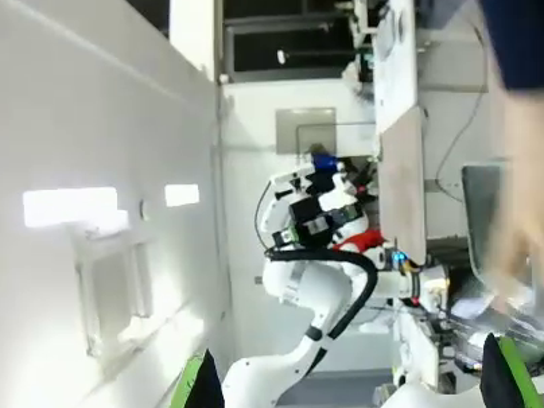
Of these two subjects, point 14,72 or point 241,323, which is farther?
point 241,323

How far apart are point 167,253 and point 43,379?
1932mm

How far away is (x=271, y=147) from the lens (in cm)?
578.5

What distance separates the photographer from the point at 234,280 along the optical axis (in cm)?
580.0

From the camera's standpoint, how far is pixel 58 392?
85.47 inches

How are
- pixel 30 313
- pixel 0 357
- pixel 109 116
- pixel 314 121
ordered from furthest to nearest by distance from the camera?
pixel 314 121
pixel 109 116
pixel 30 313
pixel 0 357

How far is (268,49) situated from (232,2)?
30.65 inches

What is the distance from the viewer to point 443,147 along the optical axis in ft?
8.142

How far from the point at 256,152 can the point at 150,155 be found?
217.8 centimetres

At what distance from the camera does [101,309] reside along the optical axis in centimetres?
277.7

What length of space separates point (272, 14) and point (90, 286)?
4235 millimetres

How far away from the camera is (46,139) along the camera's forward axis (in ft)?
7.742

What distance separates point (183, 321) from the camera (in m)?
4.128

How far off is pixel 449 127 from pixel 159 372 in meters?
2.652

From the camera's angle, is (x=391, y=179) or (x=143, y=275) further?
(x=143, y=275)

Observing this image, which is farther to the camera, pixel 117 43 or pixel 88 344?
pixel 117 43

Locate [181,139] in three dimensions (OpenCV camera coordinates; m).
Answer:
(-0.867, -0.615, 4.572)

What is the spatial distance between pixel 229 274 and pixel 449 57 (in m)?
4.006

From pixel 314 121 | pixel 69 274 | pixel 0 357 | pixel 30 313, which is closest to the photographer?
pixel 0 357

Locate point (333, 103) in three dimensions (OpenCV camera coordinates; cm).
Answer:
(70.7, -120.4, 569.2)

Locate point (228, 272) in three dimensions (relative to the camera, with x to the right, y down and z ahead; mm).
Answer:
(-532, 814, 5806)

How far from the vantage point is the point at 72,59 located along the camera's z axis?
2.607 meters

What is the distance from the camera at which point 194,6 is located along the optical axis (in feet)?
17.892
